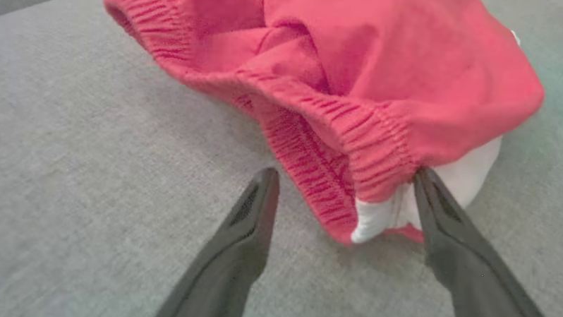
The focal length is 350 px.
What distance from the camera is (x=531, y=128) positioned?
197 mm

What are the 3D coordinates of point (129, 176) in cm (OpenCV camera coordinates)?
(-5.9, 0.7, 14.9)

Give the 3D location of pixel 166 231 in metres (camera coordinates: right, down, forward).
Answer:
(-0.040, 0.026, 0.133)

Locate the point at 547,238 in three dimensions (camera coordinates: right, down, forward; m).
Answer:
(0.126, 0.039, 0.145)

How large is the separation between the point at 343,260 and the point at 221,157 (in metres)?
0.07

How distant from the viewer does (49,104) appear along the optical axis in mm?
179

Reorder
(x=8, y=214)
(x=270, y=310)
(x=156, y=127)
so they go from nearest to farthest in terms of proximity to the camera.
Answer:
(x=270, y=310) < (x=8, y=214) < (x=156, y=127)

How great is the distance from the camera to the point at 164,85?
19.1cm

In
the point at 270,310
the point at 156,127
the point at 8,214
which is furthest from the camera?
the point at 156,127

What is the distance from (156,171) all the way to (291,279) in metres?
0.07

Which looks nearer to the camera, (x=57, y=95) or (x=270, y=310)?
(x=270, y=310)

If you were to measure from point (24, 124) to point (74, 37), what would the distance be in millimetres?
80

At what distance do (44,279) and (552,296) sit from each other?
0.614 ft

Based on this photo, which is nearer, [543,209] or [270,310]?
[270,310]

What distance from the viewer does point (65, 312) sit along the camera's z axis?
0.12 m

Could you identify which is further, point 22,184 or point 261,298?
point 22,184

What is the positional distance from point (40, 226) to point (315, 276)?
0.10 meters

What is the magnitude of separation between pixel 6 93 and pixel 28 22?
8.2 cm

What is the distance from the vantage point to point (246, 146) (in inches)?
6.37

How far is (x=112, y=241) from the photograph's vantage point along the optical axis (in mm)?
130

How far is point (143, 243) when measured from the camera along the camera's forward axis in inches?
5.12

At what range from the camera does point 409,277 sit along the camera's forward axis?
0.414 feet

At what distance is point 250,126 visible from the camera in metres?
0.17
